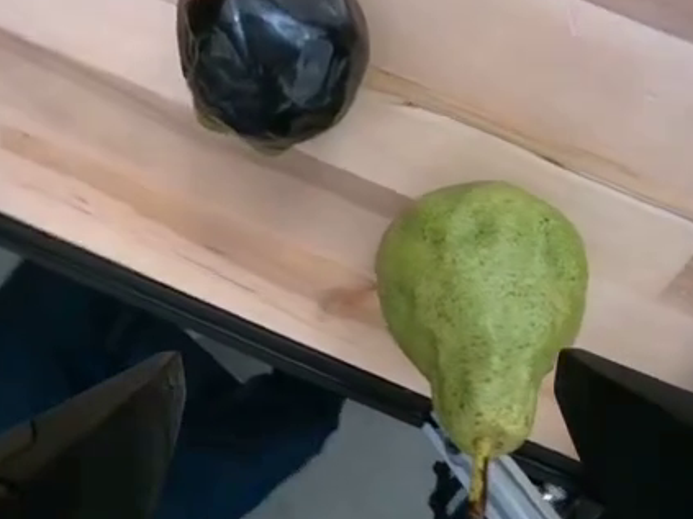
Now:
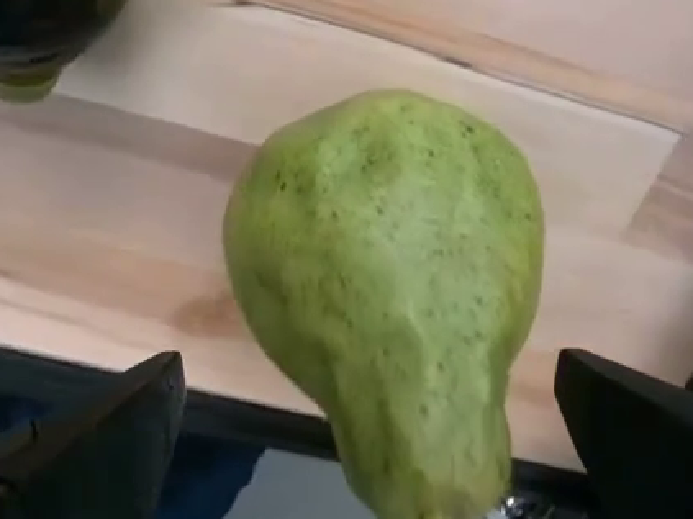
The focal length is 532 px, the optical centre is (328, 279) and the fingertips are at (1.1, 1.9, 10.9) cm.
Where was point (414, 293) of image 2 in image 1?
[493, 314]
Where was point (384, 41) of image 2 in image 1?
[504, 141]
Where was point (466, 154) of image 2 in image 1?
[540, 236]
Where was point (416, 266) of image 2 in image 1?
[497, 299]
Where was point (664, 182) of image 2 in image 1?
out of view
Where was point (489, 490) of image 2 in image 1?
[517, 432]
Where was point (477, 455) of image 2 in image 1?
[515, 411]
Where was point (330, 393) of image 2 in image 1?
[433, 363]
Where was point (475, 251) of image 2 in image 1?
[535, 295]
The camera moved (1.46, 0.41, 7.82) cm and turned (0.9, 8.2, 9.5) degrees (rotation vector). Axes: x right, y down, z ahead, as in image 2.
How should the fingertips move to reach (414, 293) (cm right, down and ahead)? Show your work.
In image 1: (493, 314)
Lens distortion: small
With the camera's turn undone = (493, 314) rotated by (-0.9, -8.2, -9.5) degrees = (417, 300)
Disparity in y = 300 - 293 = 7 px, too small to triangulate
Estimated depth ~ 9.5 cm
Right of the camera = (x - centre x) * depth / focal length = (414 - 328) * 9.5 / 532 = 1.5 cm
Down from the camera = (y - centre y) * depth / focal length = (293 - 279) * 9.5 / 532 = 0.2 cm
Offset = (right, down, depth) - fingertips = (1.5, 0.2, 9.5) - (1.1, 1.9, 10.9) = (0.4, -1.7, -1.4) cm
Between the fingers? no
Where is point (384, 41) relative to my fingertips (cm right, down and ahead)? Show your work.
In image 1: (504, 141)
Lens distortion: small
With the camera's turn undone = (504, 141) rotated by (-0.9, -8.2, -9.5) degrees = (399, 134)
Disparity in y = 134 - 41 = 93 px
Pixels from centre = 134 - 279 = -145 px
Depth = (focal length * move down - pixels from centre * move ahead) / disparity = (532 * 0.41 - (-145) * 7.82) / 93 = (218.12 - (-1133.9)) / 93 = 1352.02 / 93 = 14.5 cm
Right of the camera = (x - centre x) * depth / focal length = (384 - 328) * 14.5 / 532 = 1.5 cm
Down from the camera = (y - centre y) * depth / focal length = (41 - 279) * 14.5 / 532 = -6.5 cm
Offset = (right, down, depth) - fingertips = (1.5, -6.5, 14.5) - (1.1, 1.9, 10.9) = (0.4, -8.4, 3.6) cm
Between the fingers? no
